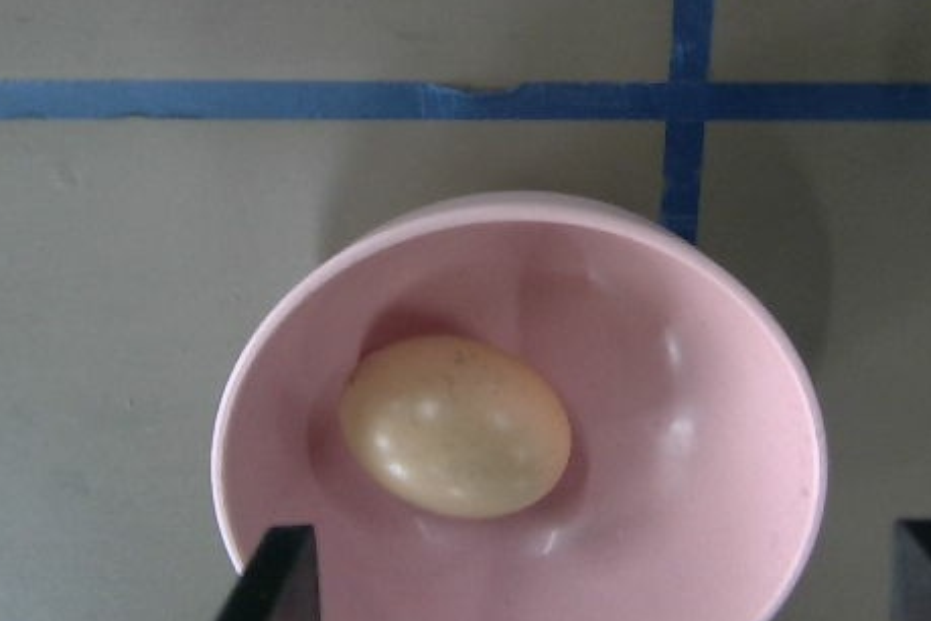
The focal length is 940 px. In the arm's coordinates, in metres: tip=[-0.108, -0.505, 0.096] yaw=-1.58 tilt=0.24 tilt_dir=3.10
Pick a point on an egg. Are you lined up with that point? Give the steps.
Egg: pixel (449, 421)
Spot straight below the gripper: (575, 318)
Gap right in the picture ≈ -0.031 m
Gap up in the picture ≈ -0.014 m
Picture right, in the arm's axes = (cos(yaw), sin(yaw)) = (cos(-1.58), sin(-1.58)) = (-0.009, -1.000)
Picture up, in the arm's axes = (-sin(yaw), cos(yaw)) = (1.000, -0.009)
Move = gap right × picture right + gap up × picture up = -0.031 × (-0.009, -1.000) + (-0.014) × (1.000, -0.009) = (-0.014, 0.031) m
New position = tip + move = (-0.108, -0.505) + (-0.014, 0.031) = (-0.122, -0.474) m
Length of the move = √((-0.014)² + 0.031²) = 0.034 m
Lined up (within 0.02 m)? 0.034 ≥ 0.02, so no
